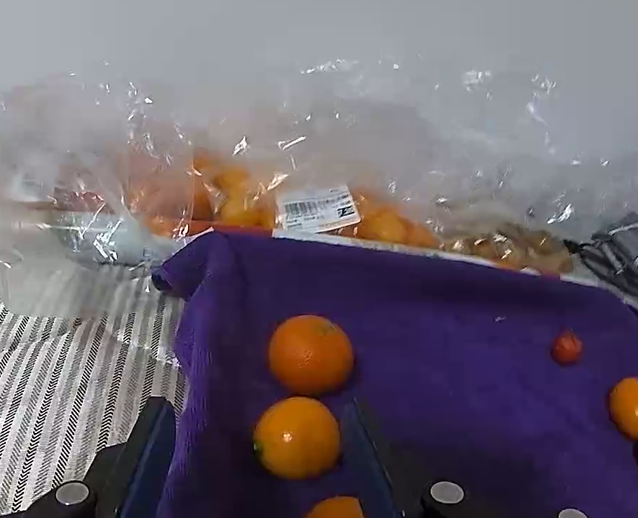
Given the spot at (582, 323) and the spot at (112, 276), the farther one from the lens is the spot at (582, 323).
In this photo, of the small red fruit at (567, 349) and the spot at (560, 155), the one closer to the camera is the small red fruit at (567, 349).
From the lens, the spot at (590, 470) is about 19.8 centimeters away.
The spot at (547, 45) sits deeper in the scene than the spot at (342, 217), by 6.3 centimeters.
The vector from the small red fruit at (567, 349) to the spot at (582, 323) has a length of 5.6 centimeters.
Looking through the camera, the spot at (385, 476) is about 8.4 centimeters away.
